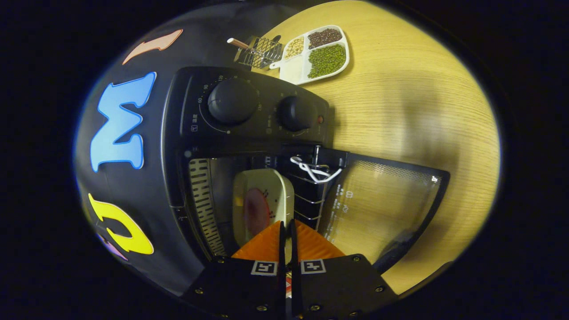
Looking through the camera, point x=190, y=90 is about 6.7 cm away.
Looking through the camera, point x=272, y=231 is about 11.7 cm away.
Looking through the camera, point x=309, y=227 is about 12.1 cm away.
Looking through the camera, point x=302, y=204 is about 14.9 cm away.
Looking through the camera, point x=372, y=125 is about 14.0 cm away.
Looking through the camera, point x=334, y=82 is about 16.8 cm away.
